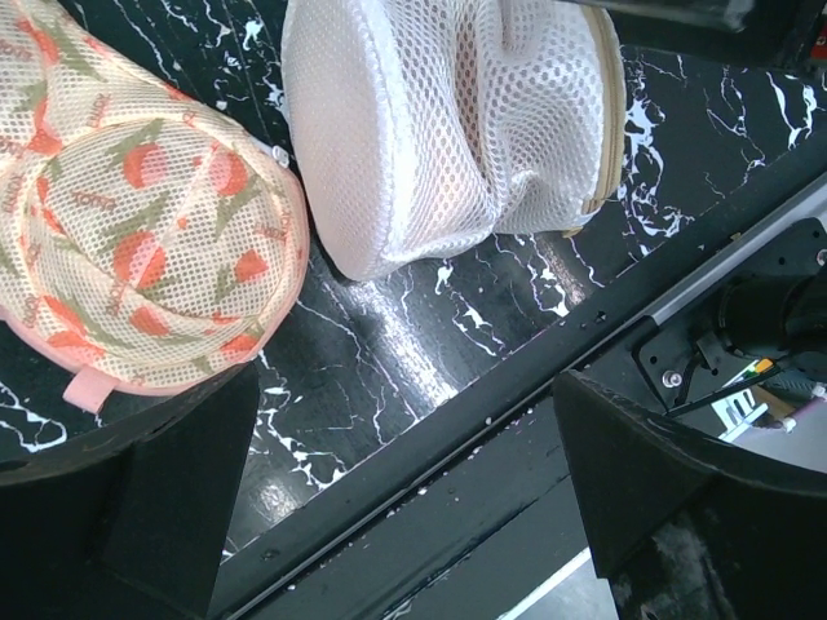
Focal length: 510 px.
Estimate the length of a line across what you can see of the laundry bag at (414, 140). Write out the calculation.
Physical span ≈ 17.1 cm
Opposite edges: (292, 140), (623, 140)
Span in the image = 623 - 292 = 331 px
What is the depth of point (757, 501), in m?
0.063
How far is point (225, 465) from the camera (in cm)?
12.2
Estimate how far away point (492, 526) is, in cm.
37.7
